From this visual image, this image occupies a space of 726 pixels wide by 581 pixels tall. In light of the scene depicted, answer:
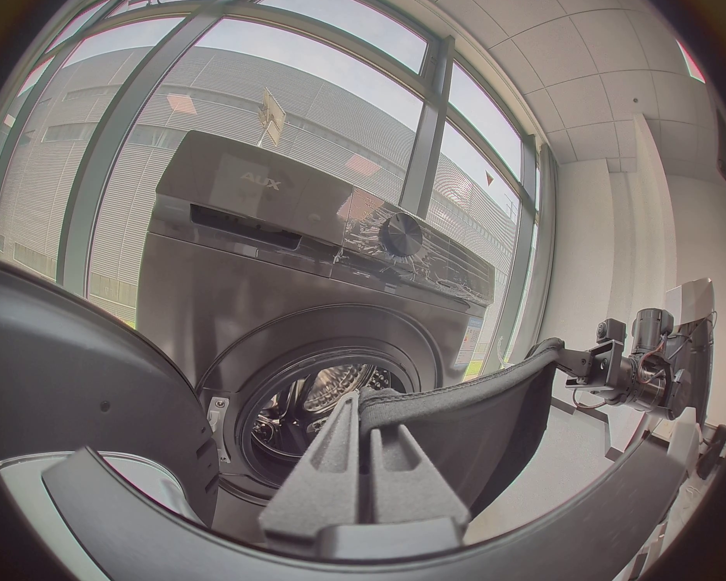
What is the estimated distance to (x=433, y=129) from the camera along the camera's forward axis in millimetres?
923

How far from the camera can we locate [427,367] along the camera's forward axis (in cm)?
36.3

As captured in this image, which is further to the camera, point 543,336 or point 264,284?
point 543,336

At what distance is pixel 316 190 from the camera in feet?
0.71

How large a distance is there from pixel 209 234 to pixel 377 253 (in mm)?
196

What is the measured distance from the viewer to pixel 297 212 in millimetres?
204

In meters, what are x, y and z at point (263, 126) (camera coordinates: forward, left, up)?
(0.683, 0.446, 0.738)

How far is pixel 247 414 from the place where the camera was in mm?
224

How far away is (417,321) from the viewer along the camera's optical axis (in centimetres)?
31.8

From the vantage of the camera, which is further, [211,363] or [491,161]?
[491,161]

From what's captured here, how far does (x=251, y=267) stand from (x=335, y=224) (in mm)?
106

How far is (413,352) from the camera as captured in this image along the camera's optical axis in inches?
13.34

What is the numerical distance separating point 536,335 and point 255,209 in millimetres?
2482

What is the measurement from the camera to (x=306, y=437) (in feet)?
1.66

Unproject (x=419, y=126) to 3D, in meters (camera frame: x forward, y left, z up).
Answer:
(1.028, -0.359, 1.041)

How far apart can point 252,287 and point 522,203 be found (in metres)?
2.51

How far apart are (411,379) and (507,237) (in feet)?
6.43

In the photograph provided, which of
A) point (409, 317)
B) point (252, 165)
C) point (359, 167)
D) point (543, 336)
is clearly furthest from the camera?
point (543, 336)

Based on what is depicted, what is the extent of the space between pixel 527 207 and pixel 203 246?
2621mm

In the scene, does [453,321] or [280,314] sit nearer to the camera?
[280,314]

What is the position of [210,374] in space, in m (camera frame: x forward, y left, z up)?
(0.196, 0.184, -0.102)

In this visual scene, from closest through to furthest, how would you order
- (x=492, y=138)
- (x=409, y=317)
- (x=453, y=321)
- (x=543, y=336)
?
1. (x=409, y=317)
2. (x=453, y=321)
3. (x=492, y=138)
4. (x=543, y=336)

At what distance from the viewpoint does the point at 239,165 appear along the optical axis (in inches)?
6.80
